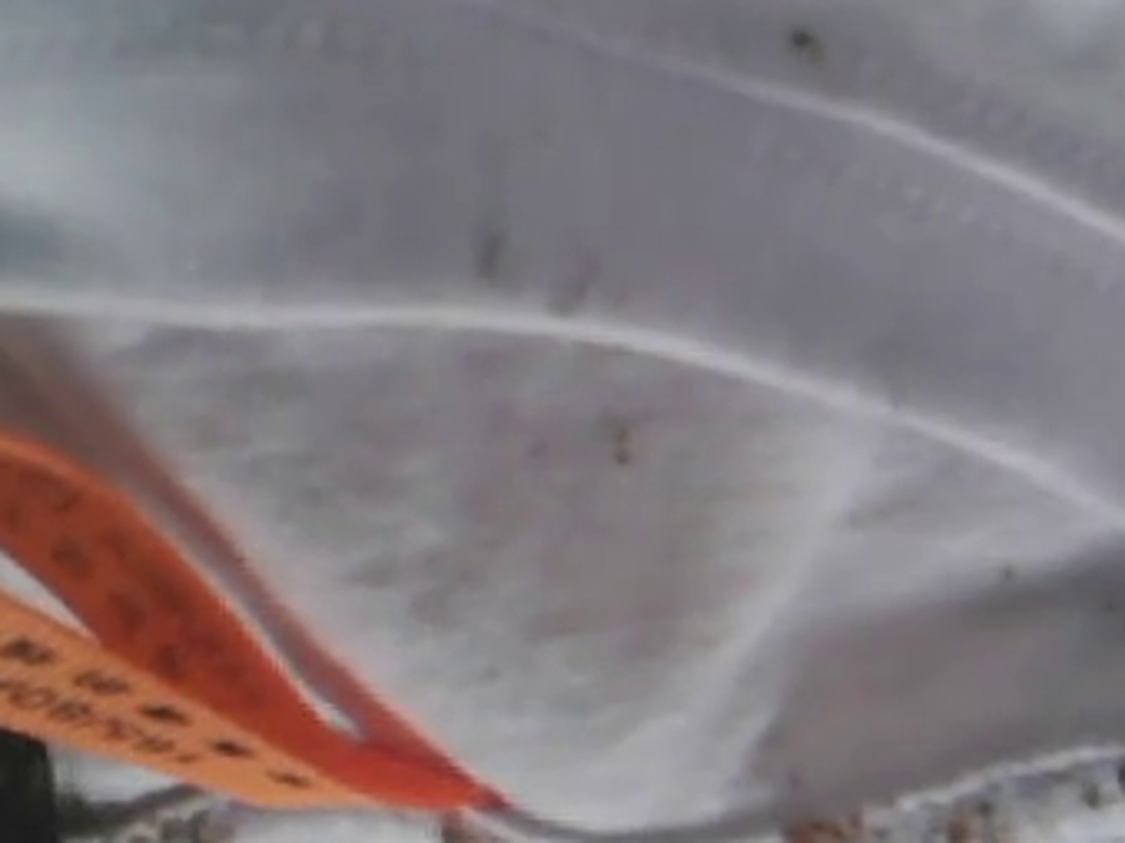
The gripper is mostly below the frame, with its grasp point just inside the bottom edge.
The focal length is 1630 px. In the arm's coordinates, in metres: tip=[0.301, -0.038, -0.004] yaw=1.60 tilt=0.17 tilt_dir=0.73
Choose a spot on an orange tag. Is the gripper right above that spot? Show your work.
Orange tag: pixel (18, 589)
Spot straight below the gripper: (700, 808)
Gap right in the picture ≈ -0.041 m
Gap up in the picture ≈ 0.028 m
Picture right, in the arm's axes = (cos(yaw), sin(yaw)) = (cos(1.60), sin(1.60)) = (-0.029, 1.000)
Picture up, in the arm's axes = (-sin(yaw), cos(yaw)) = (-1.000, -0.029)
Move = gap right × picture right + gap up × picture up = -0.041 × (-0.029, 1.000) + 0.028 × (-1.000, -0.029) = (-0.027, -0.042) m
New position = tip + move = (0.301, -0.038) + (-0.027, -0.042) = (0.274, -0.080) m
Distance to move = √((-0.027)² + (-0.042)²) = 0.050 m
Lined up (within 0.02 m)? 0.050 ≥ 0.02, so no
